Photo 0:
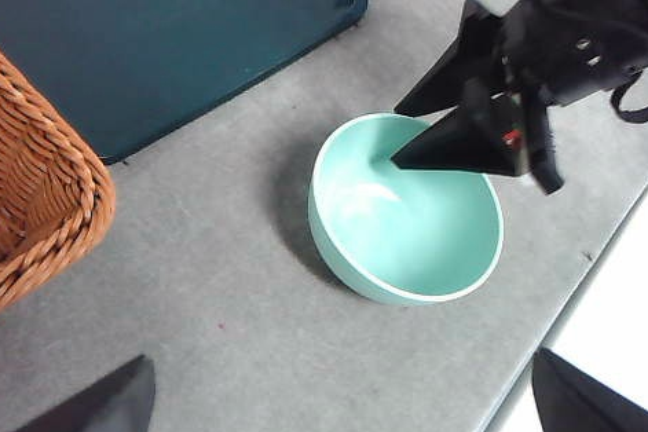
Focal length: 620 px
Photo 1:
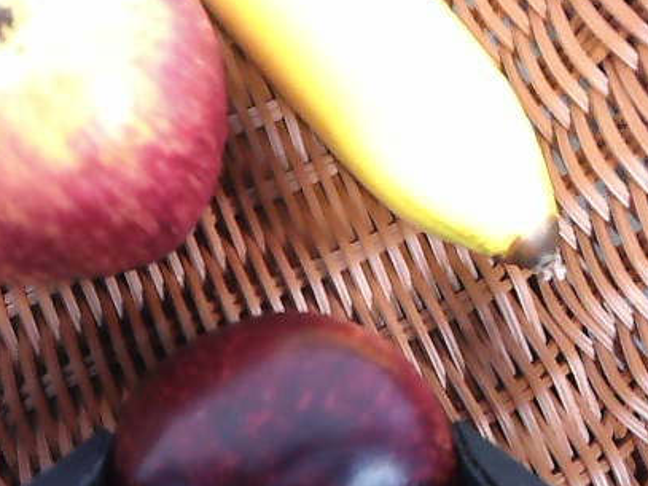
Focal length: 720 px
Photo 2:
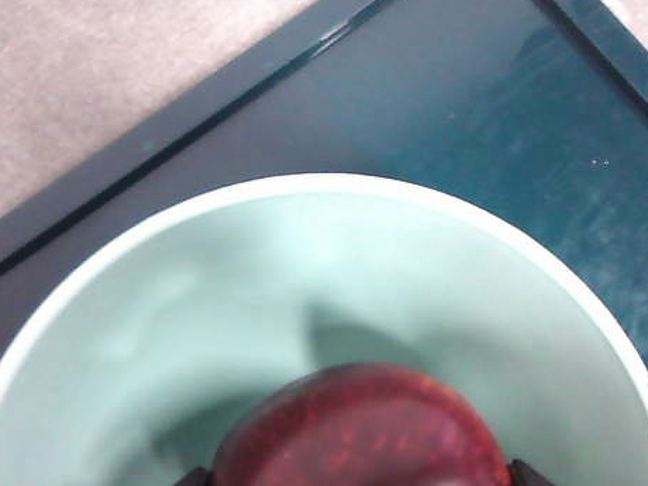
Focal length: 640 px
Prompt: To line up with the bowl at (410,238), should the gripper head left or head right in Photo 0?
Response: right

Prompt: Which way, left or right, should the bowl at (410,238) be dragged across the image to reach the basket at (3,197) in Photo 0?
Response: left

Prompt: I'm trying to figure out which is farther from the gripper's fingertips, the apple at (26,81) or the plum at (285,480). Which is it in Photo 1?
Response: the apple

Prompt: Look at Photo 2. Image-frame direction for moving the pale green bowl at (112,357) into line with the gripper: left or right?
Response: right

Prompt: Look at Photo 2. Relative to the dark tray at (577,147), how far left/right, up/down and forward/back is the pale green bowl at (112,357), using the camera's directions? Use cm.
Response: left 11.3 cm, down 5.9 cm and back 5.7 cm

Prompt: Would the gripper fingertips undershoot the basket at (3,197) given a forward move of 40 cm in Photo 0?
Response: no

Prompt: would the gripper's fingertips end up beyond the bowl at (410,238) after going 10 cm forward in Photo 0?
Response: no

